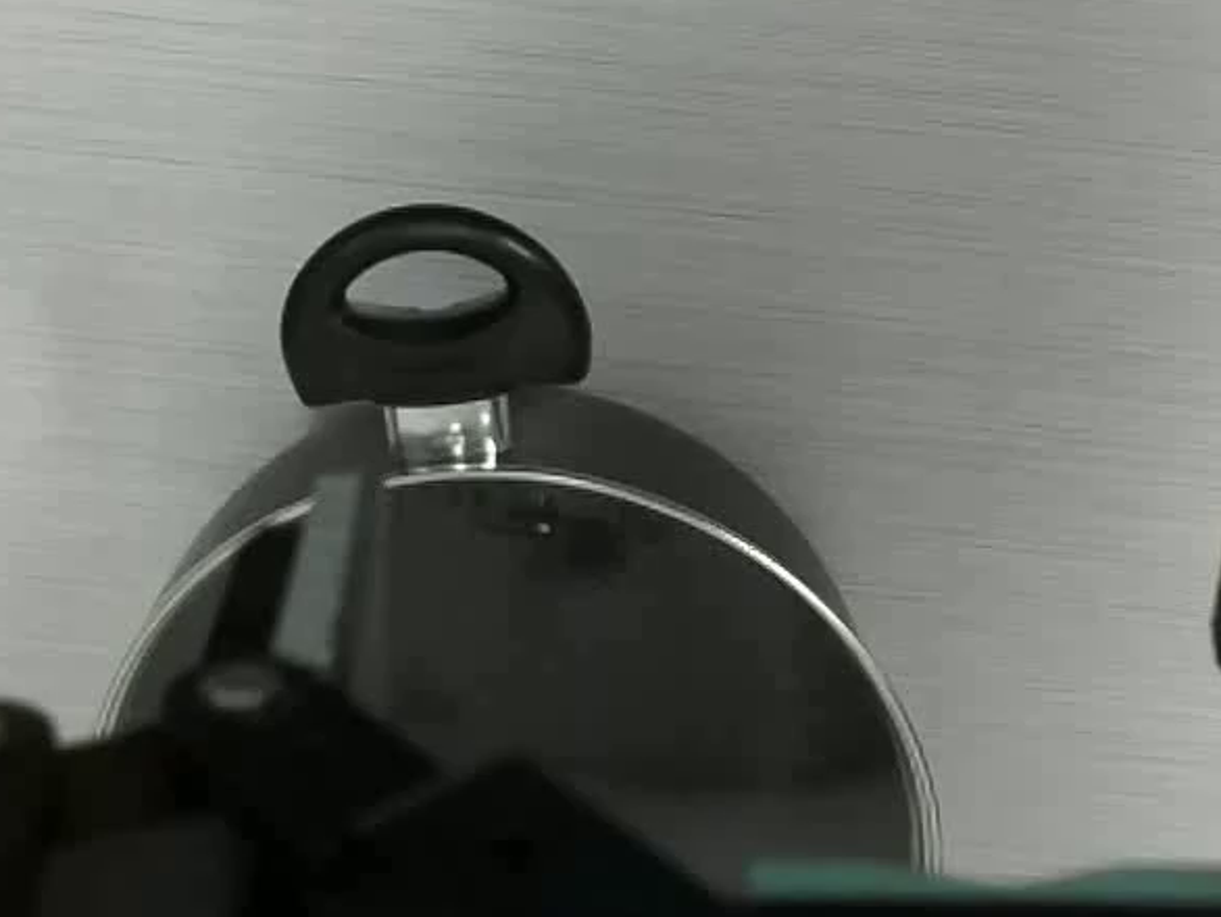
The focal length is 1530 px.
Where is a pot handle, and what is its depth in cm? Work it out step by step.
Position in the image: (513, 342)
Edges: (284, 305), (582, 305)
Apparent span = 582 − 284 = 298 px
Real span ≈ 7.9 cm
Depth = focal length × real span / apparent span = 1530 × 7.9 / 298 = 40.6 cm
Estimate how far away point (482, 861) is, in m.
0.090
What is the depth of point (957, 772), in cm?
55.6
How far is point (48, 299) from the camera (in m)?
0.524
